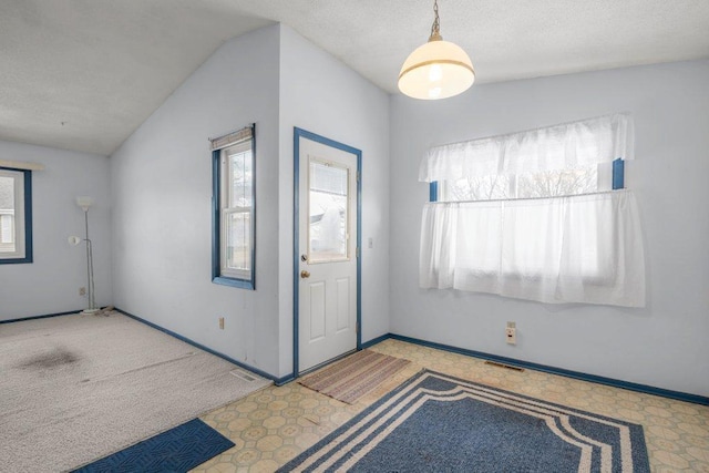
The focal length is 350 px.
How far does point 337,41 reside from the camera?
3.05 m

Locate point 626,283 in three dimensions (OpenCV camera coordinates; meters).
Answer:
(2.15, 0.37, 2.74)

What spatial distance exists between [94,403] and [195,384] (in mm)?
677

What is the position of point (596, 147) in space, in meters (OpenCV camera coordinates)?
(1.98, -0.73, 2.83)

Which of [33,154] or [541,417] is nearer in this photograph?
[541,417]

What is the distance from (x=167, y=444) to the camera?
81.3 inches

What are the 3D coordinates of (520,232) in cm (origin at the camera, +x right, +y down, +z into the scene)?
(153, -4, 320)

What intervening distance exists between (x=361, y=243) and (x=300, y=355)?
4.27 ft

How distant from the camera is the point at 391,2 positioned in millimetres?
2414

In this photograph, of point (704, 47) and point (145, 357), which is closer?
point (704, 47)

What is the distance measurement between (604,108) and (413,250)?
2144mm

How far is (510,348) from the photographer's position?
10.9 ft

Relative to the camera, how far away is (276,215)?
2.88m

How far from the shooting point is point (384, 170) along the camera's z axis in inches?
160

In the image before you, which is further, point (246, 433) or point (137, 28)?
point (137, 28)

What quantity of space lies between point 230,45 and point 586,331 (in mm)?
4139

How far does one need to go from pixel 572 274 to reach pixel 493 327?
0.88m

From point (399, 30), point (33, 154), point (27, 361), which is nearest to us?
point (399, 30)

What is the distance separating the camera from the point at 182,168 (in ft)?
13.1

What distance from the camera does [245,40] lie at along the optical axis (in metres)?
3.17

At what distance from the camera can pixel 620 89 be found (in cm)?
280

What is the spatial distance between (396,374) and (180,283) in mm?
2671

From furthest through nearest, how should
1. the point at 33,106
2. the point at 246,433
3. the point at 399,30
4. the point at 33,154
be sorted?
the point at 33,154, the point at 33,106, the point at 399,30, the point at 246,433
